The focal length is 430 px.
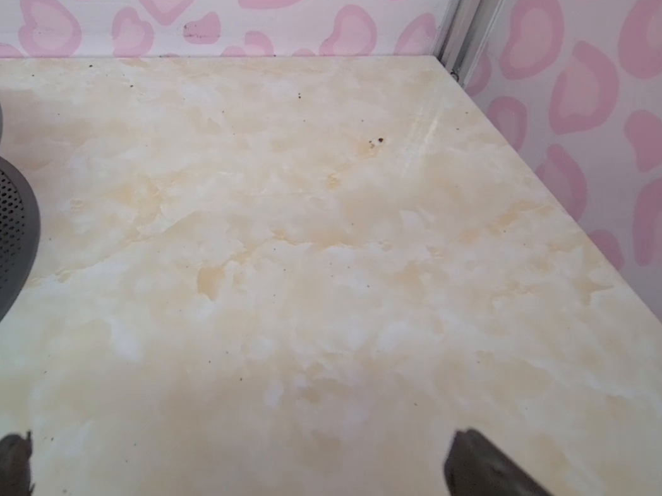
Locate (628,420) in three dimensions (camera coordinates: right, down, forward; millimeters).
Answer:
(130, 72, 232)

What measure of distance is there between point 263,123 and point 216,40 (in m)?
0.146

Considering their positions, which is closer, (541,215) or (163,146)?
(163,146)

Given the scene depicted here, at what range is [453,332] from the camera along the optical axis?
241 mm

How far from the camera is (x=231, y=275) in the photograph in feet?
0.753

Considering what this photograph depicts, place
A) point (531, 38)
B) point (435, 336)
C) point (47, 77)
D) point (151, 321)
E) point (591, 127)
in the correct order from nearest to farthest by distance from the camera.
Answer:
point (151, 321)
point (435, 336)
point (47, 77)
point (591, 127)
point (531, 38)

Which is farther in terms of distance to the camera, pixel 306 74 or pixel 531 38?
pixel 531 38

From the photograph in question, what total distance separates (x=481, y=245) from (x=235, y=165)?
0.534 feet

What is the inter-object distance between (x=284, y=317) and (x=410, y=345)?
63 millimetres

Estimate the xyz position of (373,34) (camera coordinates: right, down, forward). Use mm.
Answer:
(41, -211, 452)

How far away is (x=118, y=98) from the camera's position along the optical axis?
0.308 meters

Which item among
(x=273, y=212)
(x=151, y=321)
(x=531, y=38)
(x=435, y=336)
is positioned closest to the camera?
(x=151, y=321)

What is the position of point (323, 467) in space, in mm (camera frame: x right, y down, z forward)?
(-5, 83, 183)

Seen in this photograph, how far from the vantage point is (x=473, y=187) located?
12.65 inches

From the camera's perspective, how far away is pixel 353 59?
41.6 cm

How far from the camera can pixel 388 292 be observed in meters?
0.247

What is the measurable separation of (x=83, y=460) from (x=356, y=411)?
117 millimetres

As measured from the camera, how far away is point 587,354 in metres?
0.252

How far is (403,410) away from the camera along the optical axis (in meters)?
0.207

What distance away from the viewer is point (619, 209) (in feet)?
1.178

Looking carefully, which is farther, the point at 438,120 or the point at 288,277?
the point at 438,120

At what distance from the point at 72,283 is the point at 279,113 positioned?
0.669 feet

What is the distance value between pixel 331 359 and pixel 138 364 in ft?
0.301
